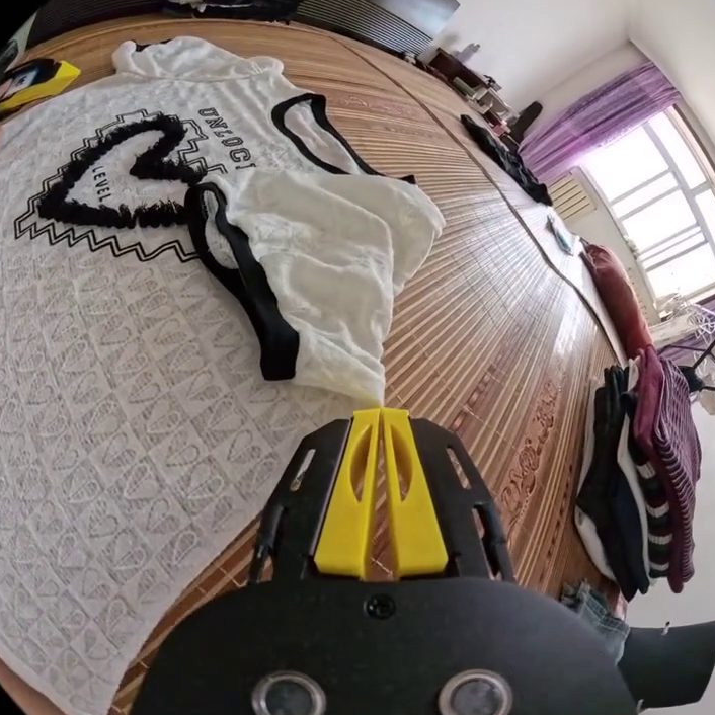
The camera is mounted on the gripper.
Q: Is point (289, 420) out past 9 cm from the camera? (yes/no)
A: yes
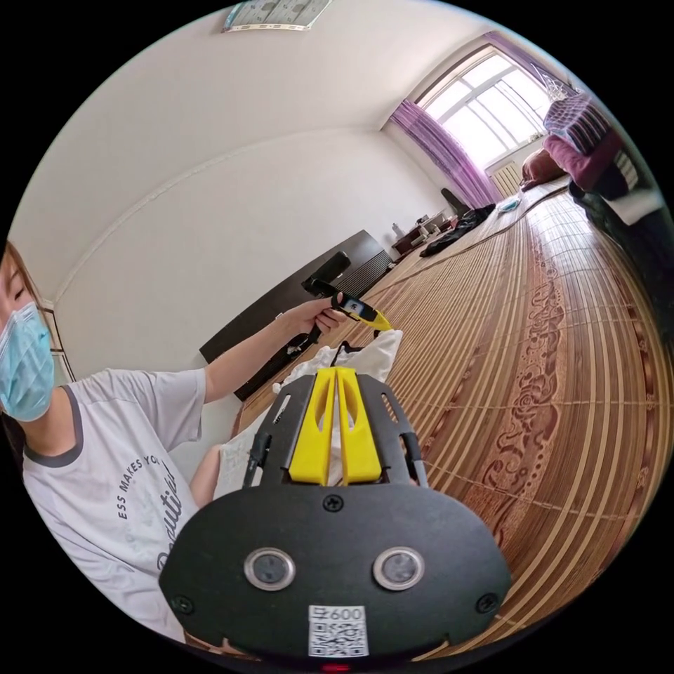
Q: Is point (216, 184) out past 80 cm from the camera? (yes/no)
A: yes
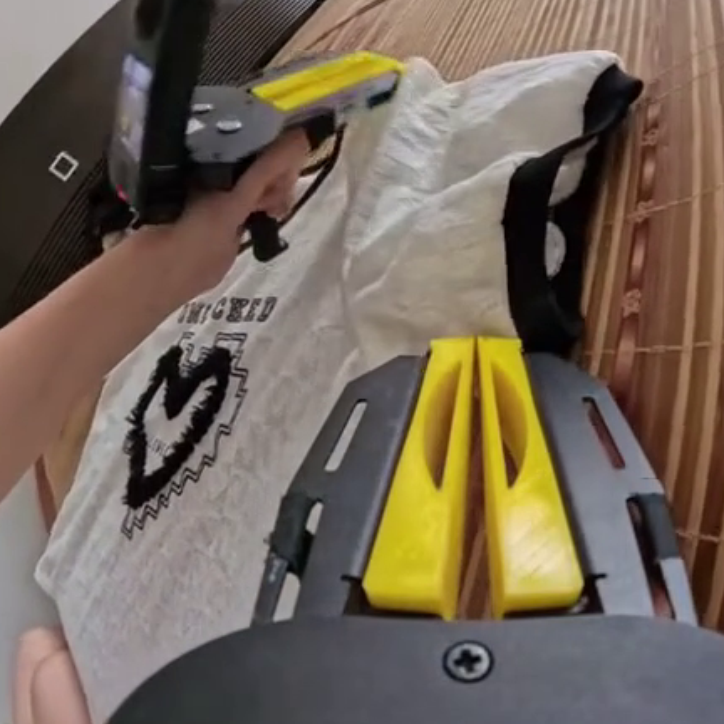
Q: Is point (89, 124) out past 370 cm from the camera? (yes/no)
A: no
